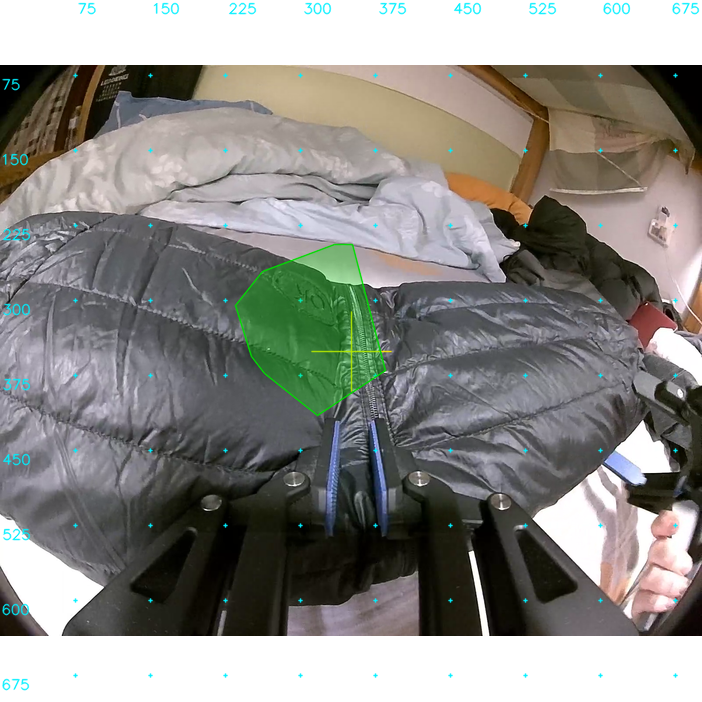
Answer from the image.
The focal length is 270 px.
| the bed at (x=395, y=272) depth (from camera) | 390 mm. |
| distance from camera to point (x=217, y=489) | 77 mm. |
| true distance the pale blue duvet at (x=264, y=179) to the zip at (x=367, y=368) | 531 mm. |
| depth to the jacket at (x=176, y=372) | 82 mm. |
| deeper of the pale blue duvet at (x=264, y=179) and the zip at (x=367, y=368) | The pale blue duvet. |
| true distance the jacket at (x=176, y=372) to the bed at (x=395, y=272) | 361 mm. |
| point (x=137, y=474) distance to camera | 63 mm. |
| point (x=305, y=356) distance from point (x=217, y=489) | 70 mm. |
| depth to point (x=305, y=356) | 123 mm. |
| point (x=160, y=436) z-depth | 73 mm. |
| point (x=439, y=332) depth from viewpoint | 138 mm. |
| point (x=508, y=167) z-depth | 863 mm. |
